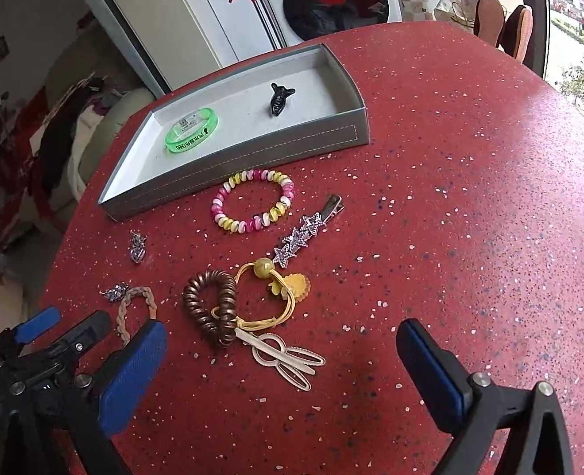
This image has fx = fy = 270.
Report the depth value at point (205, 322). Reply in plain English.
The camera's distance to point (205, 322) comes out to 6.2in.
Report the depth value at point (265, 339). Reply in plain English.
The camera's distance to point (265, 339) comes out to 6.0in.
Report the depth value at point (54, 192). Reply in plain English.
The camera's distance to point (54, 192) comes out to 35.0in.
Report the depth value at the bunny clip seen at (288, 360). Reply in plain English.
The camera's distance to the bunny clip seen at (288, 360) comes out to 5.5in.
